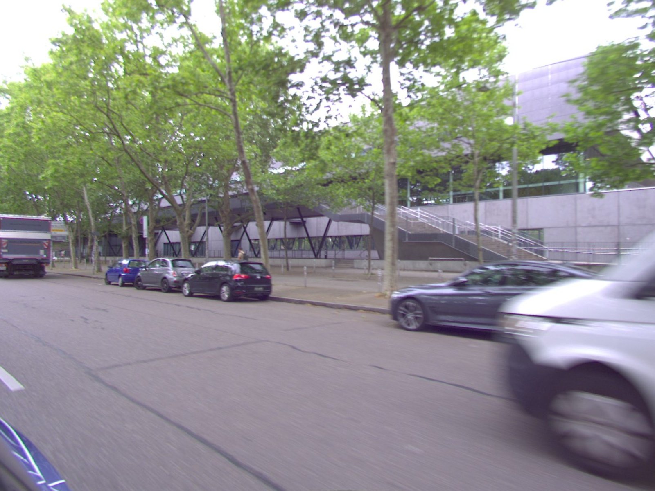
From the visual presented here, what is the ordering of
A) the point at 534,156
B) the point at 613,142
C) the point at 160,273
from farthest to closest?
the point at 534,156 → the point at 160,273 → the point at 613,142

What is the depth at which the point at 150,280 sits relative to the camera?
717 inches

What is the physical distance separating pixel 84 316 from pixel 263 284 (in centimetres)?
548

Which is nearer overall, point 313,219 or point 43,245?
point 43,245

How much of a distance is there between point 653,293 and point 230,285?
1251 cm

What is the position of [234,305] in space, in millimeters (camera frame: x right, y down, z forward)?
(-2862, 1817, 12843)

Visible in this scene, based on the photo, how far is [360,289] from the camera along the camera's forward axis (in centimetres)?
1675

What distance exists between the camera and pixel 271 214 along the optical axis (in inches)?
1752

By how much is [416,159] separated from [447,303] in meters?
12.3

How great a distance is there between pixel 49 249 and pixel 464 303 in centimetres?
2713

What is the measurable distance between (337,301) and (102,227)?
191 feet

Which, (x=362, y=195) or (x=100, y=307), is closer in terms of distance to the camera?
(x=100, y=307)

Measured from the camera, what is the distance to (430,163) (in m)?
19.2

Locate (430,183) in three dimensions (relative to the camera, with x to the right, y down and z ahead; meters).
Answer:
(6.10, -3.55, 23.89)

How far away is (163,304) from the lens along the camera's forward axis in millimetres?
12873

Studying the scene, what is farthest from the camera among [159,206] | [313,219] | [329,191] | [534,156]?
[313,219]

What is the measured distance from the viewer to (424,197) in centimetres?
2194

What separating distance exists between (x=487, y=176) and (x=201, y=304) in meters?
16.7

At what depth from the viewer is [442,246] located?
28.0m

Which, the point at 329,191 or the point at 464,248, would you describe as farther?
the point at 329,191

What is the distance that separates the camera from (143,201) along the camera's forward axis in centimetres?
4679

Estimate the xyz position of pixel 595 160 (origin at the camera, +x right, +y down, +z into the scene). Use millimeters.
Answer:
(10175, -3153, 14996)

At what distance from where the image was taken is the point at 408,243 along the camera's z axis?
3045 cm
